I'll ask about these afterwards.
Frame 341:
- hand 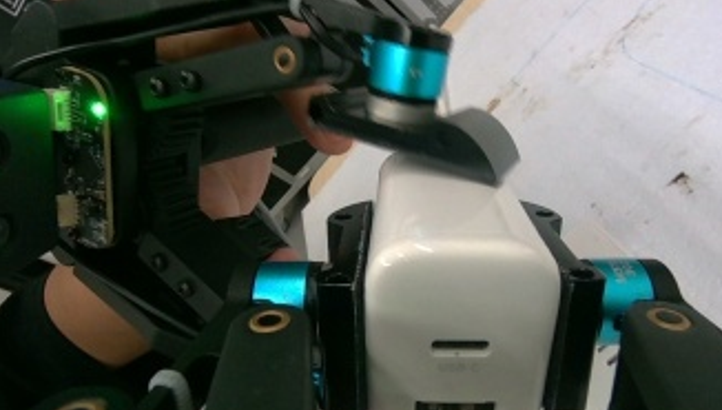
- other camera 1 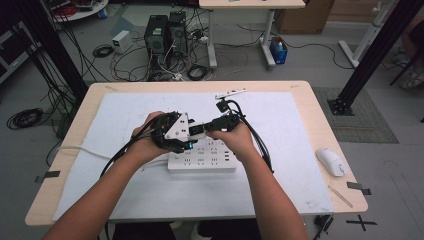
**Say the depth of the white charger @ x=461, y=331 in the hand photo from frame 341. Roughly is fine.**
approx. 3 inches

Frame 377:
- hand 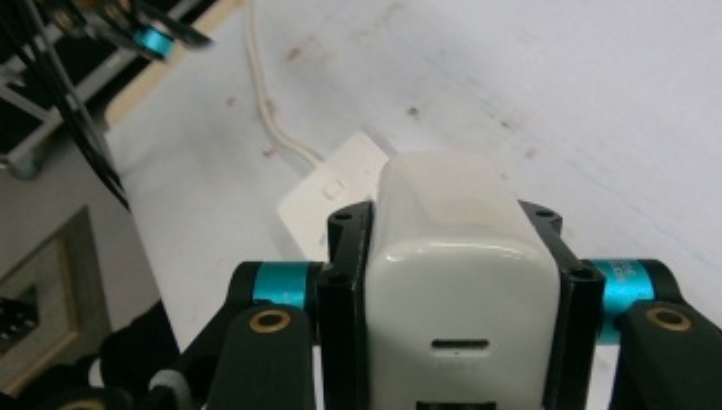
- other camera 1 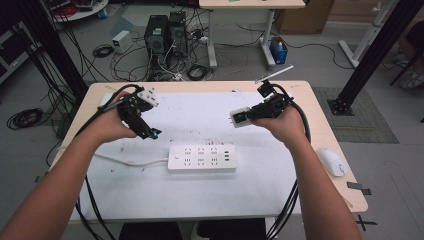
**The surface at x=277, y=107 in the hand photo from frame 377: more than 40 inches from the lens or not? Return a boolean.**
false

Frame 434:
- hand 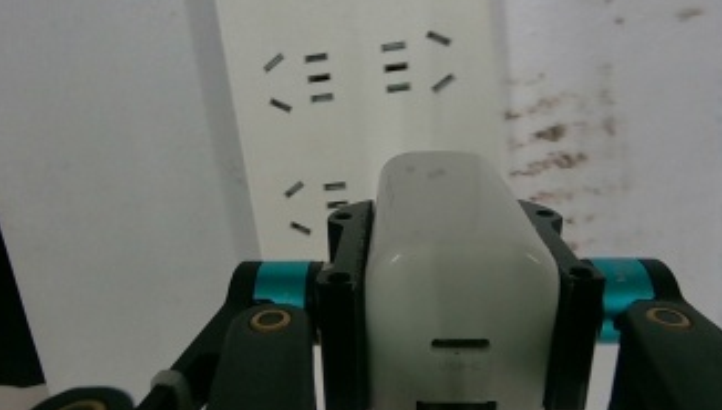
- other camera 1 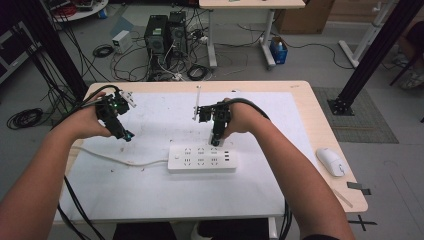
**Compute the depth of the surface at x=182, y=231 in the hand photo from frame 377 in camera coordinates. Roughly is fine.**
approx. 17 inches

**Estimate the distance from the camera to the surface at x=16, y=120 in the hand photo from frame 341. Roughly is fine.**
approx. 5 inches

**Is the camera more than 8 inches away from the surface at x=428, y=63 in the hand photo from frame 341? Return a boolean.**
false

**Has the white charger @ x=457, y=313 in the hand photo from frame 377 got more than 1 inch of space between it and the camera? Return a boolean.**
true

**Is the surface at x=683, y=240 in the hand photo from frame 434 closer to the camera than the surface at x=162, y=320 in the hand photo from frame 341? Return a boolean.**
false

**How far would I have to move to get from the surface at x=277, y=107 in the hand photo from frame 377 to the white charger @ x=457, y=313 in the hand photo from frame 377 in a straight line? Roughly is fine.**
approx. 16 inches

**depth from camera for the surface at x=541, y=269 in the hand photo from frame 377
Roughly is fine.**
approx. 3 inches

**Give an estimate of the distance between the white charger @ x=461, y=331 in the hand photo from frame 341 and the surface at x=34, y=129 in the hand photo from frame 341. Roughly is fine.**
approx. 4 inches

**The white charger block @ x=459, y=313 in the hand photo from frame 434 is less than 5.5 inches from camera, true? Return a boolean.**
true

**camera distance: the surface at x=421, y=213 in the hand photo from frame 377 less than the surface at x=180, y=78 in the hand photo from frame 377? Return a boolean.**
true

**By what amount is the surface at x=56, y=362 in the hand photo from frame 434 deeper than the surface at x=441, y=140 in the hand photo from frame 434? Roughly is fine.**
approx. 3 inches

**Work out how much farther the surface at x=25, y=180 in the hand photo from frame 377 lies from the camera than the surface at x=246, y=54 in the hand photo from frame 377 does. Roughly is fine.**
approx. 67 inches

